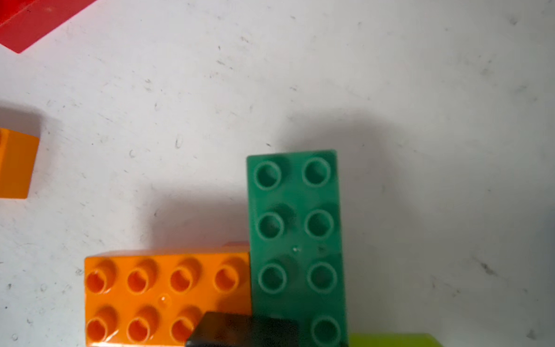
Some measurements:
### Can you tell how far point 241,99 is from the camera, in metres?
0.149 m.

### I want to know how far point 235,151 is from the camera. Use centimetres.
14.7 cm.

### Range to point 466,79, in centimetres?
14.7 cm.

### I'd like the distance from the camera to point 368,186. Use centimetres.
14.4 cm.

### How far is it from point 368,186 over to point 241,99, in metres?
0.068 m.

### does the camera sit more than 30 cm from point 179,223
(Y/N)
N.

